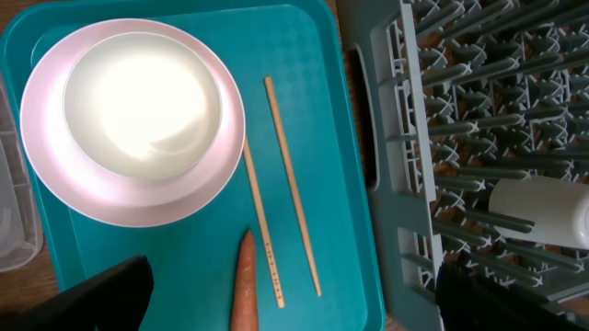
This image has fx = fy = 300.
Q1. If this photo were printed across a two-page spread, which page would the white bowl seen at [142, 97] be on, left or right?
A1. Left

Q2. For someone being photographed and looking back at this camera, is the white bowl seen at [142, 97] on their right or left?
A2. Right

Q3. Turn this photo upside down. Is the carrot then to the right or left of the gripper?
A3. Right

